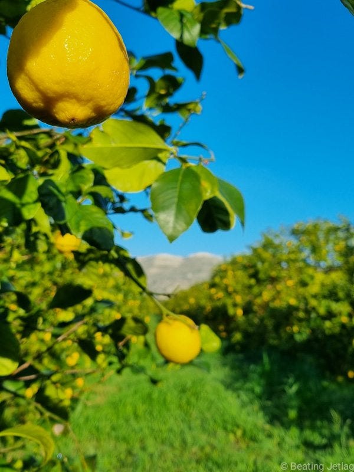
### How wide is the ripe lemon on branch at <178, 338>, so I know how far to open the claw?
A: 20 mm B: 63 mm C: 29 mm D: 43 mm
B: 63 mm

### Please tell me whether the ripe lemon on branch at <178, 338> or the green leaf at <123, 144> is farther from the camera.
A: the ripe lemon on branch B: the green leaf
A: the ripe lemon on branch

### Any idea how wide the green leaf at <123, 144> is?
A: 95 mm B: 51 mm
B: 51 mm

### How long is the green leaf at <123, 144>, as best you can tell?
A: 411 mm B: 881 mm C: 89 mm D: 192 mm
C: 89 mm

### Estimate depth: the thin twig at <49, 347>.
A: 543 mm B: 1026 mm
B: 1026 mm

